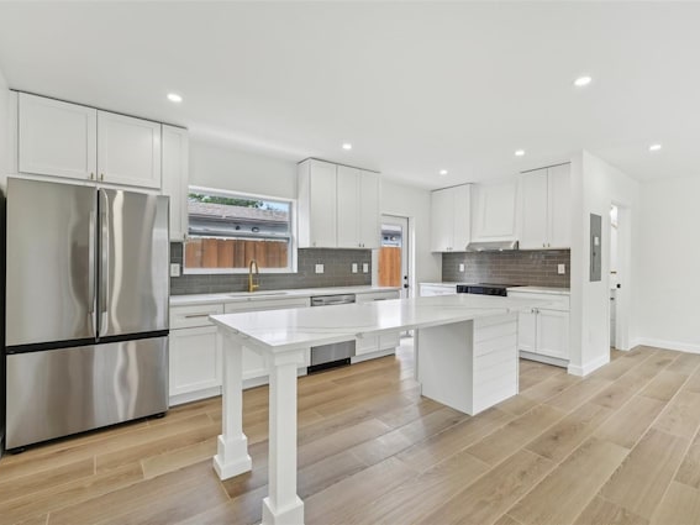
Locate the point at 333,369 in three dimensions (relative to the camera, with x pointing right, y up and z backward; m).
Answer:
(-0.17, -1.21, -3.93)

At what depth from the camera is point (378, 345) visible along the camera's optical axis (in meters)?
4.31

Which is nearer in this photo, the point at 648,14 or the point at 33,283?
the point at 648,14

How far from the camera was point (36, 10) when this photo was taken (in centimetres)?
176

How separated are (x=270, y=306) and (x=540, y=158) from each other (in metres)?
3.41

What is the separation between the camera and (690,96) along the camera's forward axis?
2.36 m

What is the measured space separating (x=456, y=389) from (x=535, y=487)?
3.38 feet

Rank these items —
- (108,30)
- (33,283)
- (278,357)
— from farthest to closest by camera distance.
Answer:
(33,283) > (108,30) > (278,357)

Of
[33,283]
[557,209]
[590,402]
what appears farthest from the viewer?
[557,209]

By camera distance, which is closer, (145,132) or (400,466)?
(400,466)

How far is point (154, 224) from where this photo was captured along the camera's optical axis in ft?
9.00

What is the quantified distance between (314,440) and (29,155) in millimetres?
2812

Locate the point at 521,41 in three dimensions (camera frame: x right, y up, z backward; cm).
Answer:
(93, 120, -184)

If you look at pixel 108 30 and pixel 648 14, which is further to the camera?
pixel 108 30

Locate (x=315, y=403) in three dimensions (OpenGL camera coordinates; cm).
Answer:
(-29, -122, -302)

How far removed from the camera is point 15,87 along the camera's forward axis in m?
2.47

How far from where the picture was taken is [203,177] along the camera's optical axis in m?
3.64

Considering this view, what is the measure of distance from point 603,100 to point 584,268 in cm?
181

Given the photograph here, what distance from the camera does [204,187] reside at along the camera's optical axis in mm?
3640

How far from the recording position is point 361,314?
2.27 m

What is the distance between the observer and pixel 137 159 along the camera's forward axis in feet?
9.67

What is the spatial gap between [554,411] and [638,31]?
2.64m

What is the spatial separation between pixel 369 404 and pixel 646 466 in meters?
1.88
